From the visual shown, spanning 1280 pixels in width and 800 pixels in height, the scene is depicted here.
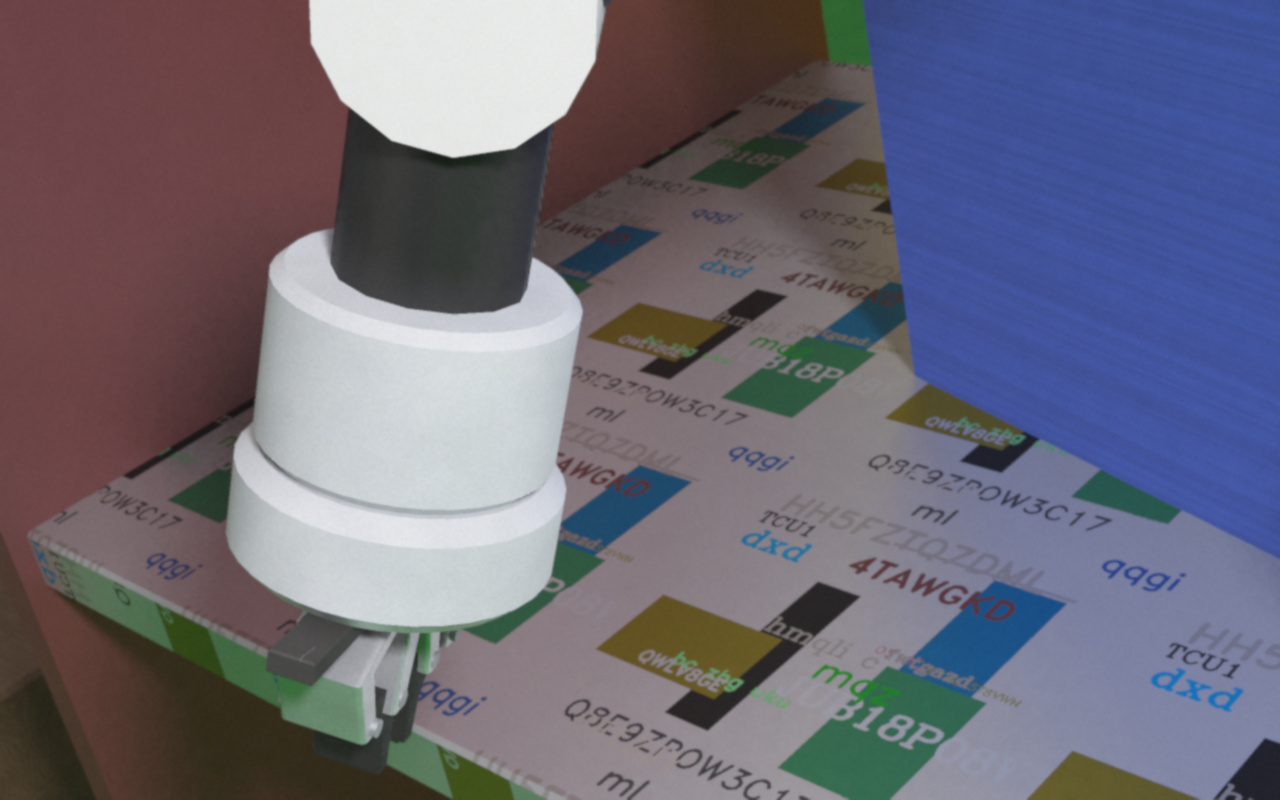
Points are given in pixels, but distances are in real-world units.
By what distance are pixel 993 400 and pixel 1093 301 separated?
0.307ft

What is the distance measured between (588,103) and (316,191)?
0.187 meters

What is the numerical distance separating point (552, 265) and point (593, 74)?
12.2cm

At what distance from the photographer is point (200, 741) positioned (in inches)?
38.06

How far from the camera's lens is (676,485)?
0.801 meters

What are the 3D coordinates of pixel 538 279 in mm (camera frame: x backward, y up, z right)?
(-455, 28, -24)

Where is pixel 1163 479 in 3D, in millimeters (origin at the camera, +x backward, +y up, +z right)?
(-721, -29, 194)

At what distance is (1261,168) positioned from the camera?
612 mm

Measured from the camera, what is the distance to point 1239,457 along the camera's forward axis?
679mm

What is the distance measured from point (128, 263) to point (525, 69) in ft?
1.730

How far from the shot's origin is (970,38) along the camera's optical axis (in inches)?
28.03

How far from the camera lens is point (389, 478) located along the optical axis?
16.75 inches

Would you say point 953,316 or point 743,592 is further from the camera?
point 953,316

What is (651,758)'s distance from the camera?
2.144 ft

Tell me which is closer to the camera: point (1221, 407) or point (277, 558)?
point (277, 558)

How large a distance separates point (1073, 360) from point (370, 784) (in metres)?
0.499

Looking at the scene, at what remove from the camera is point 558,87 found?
0.396 meters

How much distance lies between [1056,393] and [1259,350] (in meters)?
0.119

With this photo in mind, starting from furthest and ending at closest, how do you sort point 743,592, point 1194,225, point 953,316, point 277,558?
point 953,316
point 743,592
point 1194,225
point 277,558

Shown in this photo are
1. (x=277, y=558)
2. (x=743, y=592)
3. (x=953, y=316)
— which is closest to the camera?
(x=277, y=558)

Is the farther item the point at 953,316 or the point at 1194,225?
the point at 953,316

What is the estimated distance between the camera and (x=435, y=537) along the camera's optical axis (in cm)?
43.1

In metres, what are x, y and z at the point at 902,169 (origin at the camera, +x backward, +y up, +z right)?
(-0.785, 0.093, 0.106)
